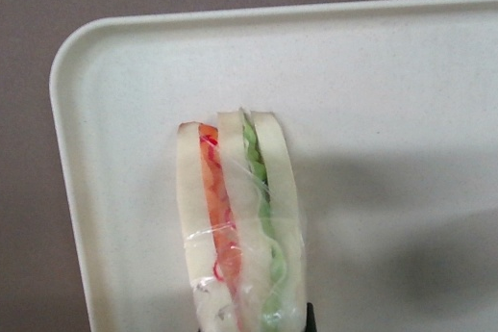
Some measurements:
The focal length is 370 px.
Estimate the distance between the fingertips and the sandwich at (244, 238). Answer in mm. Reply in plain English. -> The straight-line distance between the gripper tips and the sandwich at (244, 238) is 51 mm.
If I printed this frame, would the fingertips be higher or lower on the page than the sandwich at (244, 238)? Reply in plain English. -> The fingertips are lower in the frame.
